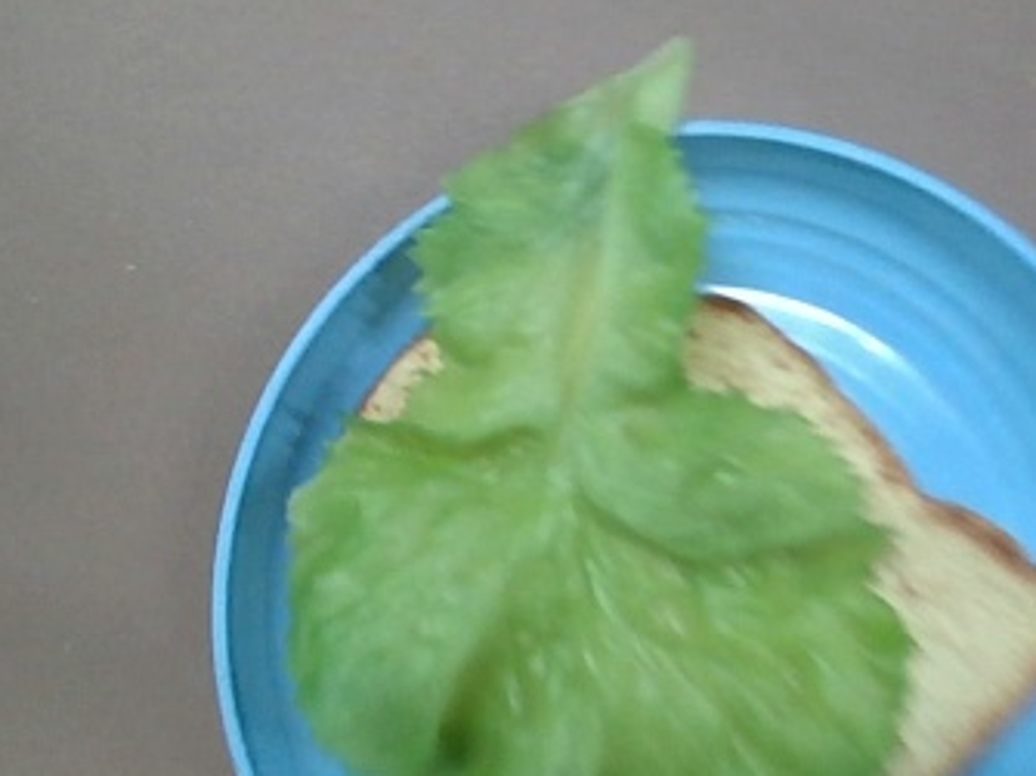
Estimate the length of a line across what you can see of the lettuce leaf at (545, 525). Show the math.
Actual span ≈ 10.4 cm
Edges: (292, 628), (802, 422)
Span in pixels = √((802 - 292)² + (628 - 422)²) = 550 px
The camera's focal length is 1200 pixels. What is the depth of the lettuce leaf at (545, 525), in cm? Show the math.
Distance from the camera = focal length · actual span / span in pixels = 1200 · 10.4 / 550 = 22.7 cm
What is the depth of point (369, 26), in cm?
29.0
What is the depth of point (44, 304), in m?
0.294
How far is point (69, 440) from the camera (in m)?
0.289
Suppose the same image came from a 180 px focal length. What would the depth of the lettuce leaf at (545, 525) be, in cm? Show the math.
Distance from the camera = focal length · actual span / span in pixels = 180 · 10.4 / 550 = 3.4 cm
